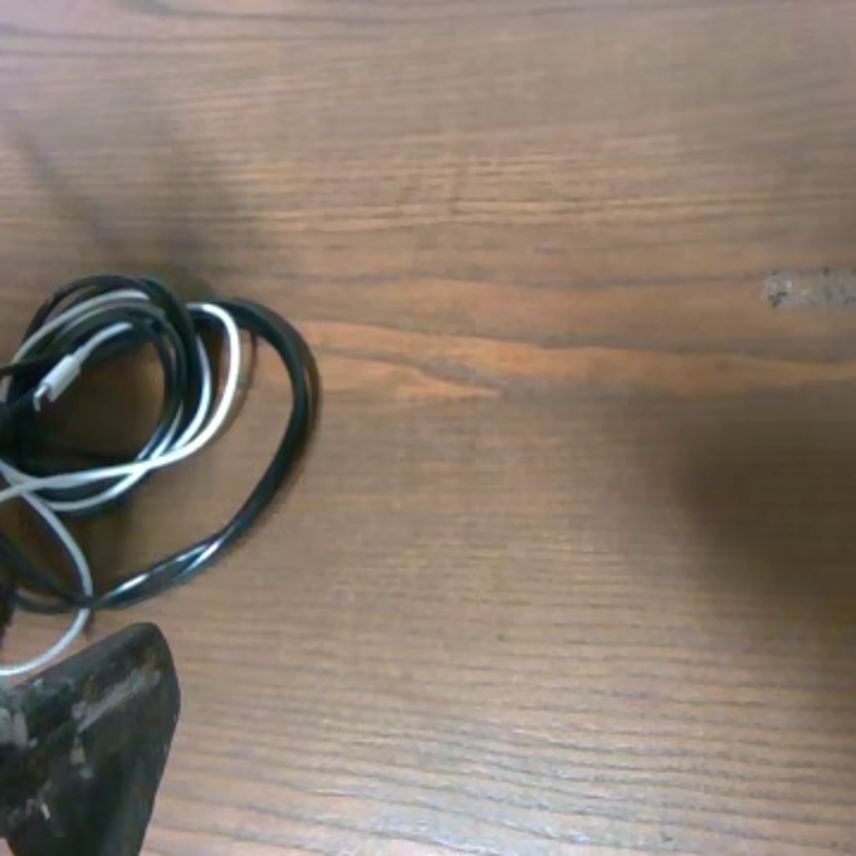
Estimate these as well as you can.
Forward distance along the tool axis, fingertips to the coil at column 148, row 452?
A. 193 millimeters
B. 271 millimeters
A

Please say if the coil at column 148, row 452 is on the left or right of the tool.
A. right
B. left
B

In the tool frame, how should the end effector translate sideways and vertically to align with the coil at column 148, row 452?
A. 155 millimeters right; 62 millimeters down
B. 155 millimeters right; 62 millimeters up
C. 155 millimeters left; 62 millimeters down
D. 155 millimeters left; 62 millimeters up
C

